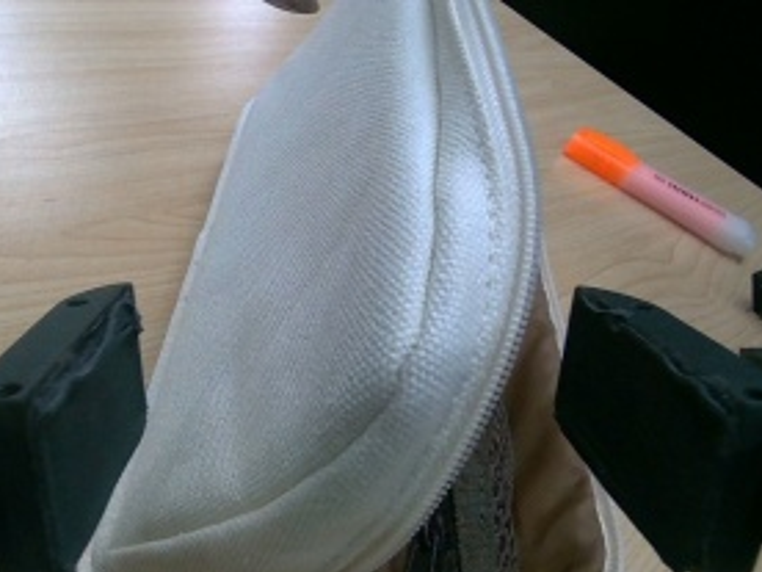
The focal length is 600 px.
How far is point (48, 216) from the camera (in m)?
0.215
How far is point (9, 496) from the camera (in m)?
0.069
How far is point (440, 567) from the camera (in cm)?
13.1
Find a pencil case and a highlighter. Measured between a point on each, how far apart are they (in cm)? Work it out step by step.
Pencil case: at (352, 518), depth ≈ 8.7 cm
Highlighter: at (592, 147), depth ≈ 36.7 cm
Gap in the image plane ≈ 21.6 cm
Depth gap = 36.7 - 8.7 = 28.0 cm
Distance = √(gap in the image plane² + depth gap²) = √(21.6² + 28.0²) = 35.4 cm
